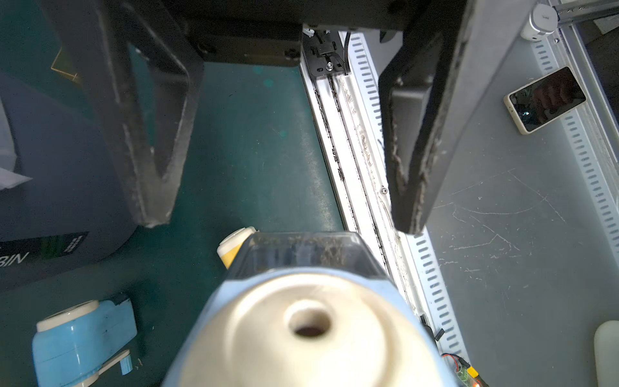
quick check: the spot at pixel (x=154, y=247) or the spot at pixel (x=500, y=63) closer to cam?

the spot at pixel (x=500, y=63)

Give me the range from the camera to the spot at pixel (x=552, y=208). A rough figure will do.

387 mm

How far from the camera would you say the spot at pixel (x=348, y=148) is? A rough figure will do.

366 mm

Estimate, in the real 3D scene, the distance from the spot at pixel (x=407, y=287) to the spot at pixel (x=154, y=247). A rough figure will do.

390 mm

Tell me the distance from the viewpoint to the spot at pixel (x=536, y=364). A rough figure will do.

350 mm

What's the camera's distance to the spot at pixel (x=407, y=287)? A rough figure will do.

346 mm

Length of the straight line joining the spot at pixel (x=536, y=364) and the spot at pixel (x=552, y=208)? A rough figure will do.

245 mm

